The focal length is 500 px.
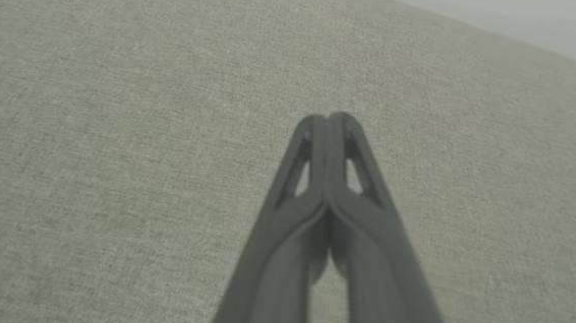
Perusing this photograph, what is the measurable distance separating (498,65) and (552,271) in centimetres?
20.5

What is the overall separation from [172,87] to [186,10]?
8.5 centimetres

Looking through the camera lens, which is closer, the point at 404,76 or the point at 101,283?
the point at 101,283

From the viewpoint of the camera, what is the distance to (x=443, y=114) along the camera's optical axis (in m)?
0.32

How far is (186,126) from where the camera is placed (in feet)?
0.86

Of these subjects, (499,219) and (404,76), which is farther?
(404,76)

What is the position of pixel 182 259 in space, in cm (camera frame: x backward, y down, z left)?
(-21.4, 3.8, 4.1)

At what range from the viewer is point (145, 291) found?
202mm

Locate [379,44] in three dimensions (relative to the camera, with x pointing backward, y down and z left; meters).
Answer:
(-0.370, -0.090, -0.069)

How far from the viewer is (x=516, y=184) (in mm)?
290

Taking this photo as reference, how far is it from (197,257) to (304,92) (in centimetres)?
12.8

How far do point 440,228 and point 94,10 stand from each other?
0.24 meters

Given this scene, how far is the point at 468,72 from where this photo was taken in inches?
14.72

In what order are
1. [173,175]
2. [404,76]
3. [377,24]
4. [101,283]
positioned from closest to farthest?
[101,283] → [173,175] → [404,76] → [377,24]

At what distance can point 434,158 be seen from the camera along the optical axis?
28.8cm

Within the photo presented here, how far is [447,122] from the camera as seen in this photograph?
31.8 cm

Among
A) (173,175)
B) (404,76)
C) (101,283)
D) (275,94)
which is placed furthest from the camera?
(404,76)

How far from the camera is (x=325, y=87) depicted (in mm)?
312

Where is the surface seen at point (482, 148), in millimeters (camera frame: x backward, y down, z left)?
(-306, -8, -123)

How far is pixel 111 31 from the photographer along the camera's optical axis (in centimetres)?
30.0

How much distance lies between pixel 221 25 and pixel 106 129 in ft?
0.40

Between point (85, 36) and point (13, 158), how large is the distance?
0.10 metres

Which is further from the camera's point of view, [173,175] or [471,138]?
[471,138]
